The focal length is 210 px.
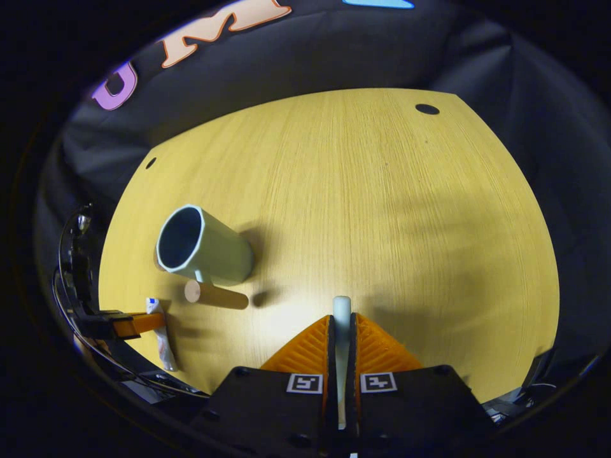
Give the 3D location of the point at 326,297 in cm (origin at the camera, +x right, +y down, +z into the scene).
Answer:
(2.1, 8.6, 21.5)

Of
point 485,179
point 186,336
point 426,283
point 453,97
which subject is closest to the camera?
point 426,283

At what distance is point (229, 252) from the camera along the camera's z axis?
0.711 feet

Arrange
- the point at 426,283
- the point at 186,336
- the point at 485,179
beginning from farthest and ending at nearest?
1. the point at 186,336
2. the point at 485,179
3. the point at 426,283

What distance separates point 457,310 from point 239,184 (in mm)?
378

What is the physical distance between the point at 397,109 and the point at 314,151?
0.739 feet

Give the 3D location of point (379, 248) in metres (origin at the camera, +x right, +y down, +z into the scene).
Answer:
(0.083, 0.025, 0.221)

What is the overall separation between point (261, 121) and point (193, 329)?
1.642 feet

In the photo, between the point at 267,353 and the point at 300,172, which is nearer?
the point at 267,353

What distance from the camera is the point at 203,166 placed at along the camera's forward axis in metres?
0.397

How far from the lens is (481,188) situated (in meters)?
0.210

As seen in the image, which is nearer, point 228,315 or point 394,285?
point 394,285

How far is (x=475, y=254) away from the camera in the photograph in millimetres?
179

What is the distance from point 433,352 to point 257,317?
0.695ft

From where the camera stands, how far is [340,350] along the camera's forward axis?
11.0 cm

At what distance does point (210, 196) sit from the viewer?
343mm

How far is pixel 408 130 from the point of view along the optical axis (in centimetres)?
29.3

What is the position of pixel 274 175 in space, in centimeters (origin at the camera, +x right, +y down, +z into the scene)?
(-5.2, -9.6, 31.8)

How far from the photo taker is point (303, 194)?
0.284m

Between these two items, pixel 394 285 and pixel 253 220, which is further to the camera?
pixel 253 220

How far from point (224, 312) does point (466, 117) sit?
2.038ft

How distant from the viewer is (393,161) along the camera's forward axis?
269 millimetres

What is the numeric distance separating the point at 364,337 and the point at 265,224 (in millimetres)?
216
